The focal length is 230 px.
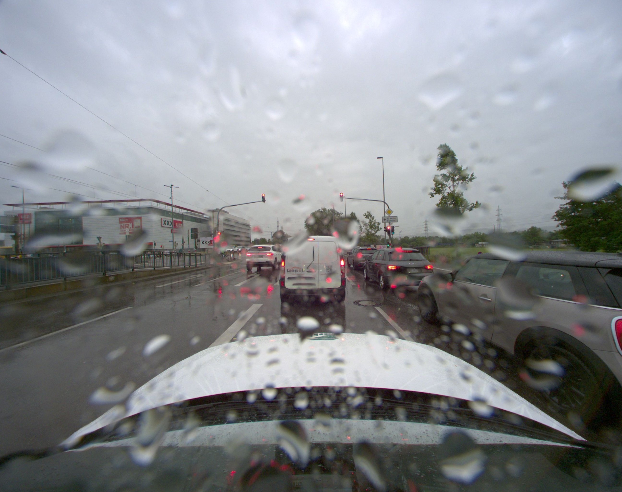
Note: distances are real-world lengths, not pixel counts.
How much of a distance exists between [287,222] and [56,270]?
804cm

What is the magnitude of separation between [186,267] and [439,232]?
21.0 m

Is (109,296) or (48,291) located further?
(109,296)

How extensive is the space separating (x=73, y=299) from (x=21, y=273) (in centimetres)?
143

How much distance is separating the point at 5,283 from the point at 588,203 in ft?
168

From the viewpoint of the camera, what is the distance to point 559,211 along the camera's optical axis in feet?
102

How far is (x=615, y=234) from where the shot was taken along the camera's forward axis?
25822mm

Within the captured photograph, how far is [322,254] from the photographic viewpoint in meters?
5.90

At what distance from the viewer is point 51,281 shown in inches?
307

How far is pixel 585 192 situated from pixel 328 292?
133 feet

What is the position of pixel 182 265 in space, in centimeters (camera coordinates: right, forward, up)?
(-842, 1479, -133)

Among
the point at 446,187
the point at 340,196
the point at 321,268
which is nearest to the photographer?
the point at 321,268

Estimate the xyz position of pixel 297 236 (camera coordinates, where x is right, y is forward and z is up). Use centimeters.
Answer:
(-45, 596, 20)

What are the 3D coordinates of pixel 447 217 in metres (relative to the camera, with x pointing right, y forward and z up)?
(9.72, 17.16, 1.98)

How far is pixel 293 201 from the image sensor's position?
593 cm

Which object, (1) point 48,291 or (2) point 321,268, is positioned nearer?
(2) point 321,268

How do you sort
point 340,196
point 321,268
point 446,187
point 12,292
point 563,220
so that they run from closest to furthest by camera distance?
point 321,268
point 12,292
point 446,187
point 340,196
point 563,220

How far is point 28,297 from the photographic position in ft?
21.7

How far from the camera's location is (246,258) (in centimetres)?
1447

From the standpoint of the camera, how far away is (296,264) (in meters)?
5.89

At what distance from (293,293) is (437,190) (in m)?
15.4

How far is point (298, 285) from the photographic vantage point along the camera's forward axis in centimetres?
583

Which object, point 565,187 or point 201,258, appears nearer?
point 201,258
